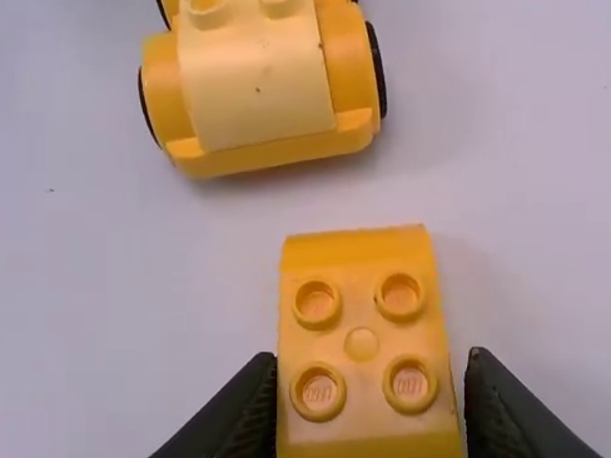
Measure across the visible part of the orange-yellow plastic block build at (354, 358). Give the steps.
True size ≈ 3.0 cm
Edge pixels: (278, 358), (448, 358)
Size in the image = 448 - 278 = 170 px
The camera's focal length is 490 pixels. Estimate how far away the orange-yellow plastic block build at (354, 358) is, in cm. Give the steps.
Distance = focal length · true size / size in the image = 490 · 3.0 / 170 = 8.6 cm
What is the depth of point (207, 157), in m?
0.12
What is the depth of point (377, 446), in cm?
8.1
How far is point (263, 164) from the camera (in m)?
0.12
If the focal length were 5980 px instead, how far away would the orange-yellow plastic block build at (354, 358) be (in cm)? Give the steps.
Distance = focal length · true size / size in the image = 5980 · 3.0 / 170 = 105.5 cm
